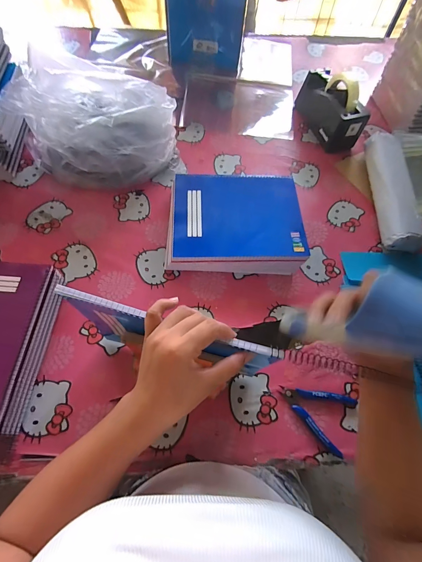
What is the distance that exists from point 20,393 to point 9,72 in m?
0.657

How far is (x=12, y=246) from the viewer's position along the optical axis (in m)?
0.567

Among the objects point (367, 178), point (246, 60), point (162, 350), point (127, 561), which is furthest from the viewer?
point (246, 60)

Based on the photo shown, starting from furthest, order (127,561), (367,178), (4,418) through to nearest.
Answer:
(367,178) → (4,418) → (127,561)

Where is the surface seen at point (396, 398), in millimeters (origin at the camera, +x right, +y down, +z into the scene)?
(198, 125, 306)

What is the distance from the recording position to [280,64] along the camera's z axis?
49.96 inches

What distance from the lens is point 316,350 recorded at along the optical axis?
1.646ft

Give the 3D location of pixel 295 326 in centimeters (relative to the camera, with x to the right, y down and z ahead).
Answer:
(7.6, 4.1, 25.8)

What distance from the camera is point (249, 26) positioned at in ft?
3.569

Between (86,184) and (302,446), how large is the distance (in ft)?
2.127

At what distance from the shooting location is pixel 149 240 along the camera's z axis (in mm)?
584

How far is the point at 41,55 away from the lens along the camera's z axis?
0.518m

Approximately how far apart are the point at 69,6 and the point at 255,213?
165.8 centimetres

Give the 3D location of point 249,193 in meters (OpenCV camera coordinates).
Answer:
(0.079, -0.178, 0.582)

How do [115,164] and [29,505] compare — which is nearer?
[29,505]

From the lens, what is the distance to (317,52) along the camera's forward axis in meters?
0.937

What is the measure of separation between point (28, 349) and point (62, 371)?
6.7 cm

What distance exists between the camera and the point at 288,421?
17.64 inches

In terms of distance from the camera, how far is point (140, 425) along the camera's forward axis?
0.255 meters

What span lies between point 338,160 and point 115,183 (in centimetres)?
54.0

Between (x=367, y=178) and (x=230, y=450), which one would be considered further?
(x=367, y=178)

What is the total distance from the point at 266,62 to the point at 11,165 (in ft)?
3.868

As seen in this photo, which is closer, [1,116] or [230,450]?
[230,450]
